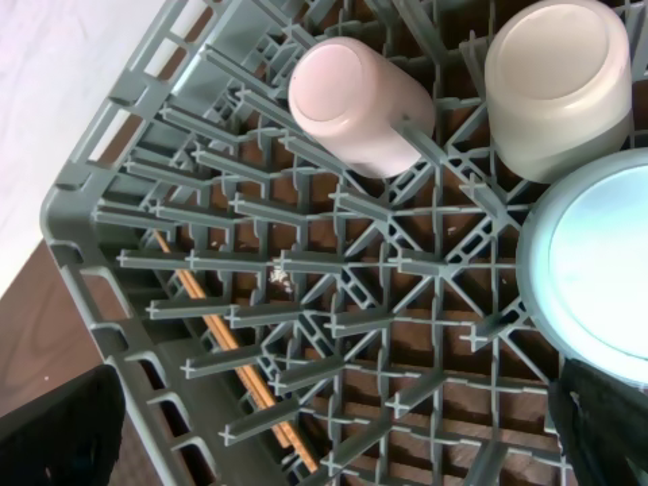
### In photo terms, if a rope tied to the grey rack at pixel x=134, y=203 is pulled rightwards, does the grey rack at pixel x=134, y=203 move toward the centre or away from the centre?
toward the centre

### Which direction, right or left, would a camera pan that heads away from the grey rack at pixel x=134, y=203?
right

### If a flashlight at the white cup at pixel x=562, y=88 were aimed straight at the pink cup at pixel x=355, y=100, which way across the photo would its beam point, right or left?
left

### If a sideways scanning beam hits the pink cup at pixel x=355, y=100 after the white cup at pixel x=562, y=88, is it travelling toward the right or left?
left

